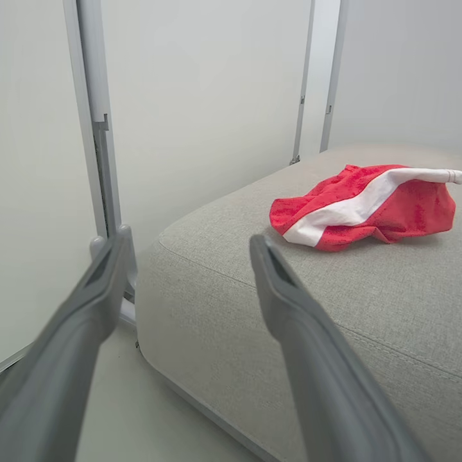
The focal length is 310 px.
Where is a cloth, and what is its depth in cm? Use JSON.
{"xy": [387, 203], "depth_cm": 39.1}
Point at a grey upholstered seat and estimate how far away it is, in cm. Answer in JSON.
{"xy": [452, 307], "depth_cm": 30.6}
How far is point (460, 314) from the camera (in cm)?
29.8
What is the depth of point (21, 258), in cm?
57.9
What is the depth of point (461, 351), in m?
0.272
